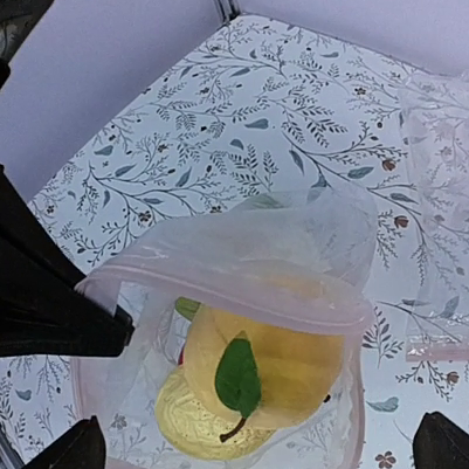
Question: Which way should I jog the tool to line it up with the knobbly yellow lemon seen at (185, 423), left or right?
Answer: Left, I think.

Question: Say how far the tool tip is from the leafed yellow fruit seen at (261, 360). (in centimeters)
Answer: Distance is 5.6 cm.

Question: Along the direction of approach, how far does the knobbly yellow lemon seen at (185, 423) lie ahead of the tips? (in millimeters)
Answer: Around 78 mm to go.

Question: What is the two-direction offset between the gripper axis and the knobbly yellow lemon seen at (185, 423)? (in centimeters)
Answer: The gripper should go 3.9 cm to the left and 9.3 cm down.

